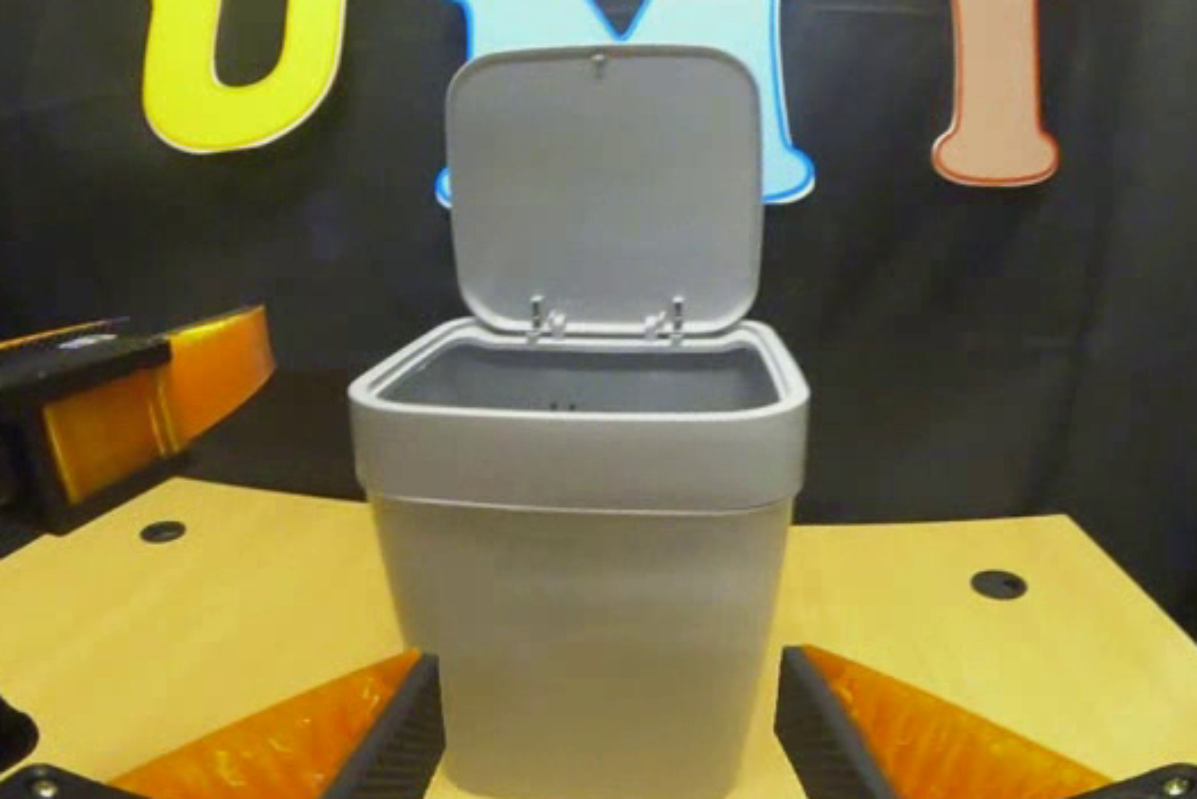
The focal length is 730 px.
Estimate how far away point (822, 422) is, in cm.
70.0
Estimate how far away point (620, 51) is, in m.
0.391
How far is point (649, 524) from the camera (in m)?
0.277
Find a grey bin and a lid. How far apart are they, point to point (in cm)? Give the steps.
Grey bin: pixel (576, 431), depth ≈ 26.2 cm
Lid: pixel (608, 135), depth ≈ 41.5 cm
Difference across the image ≈ 18.0 cm
Depth difference = 41.5 - 26.2 = 15.3 cm
Distance = √(difference across the image² + depth difference²) = √(18.0² + 15.3²) = 23.6 cm
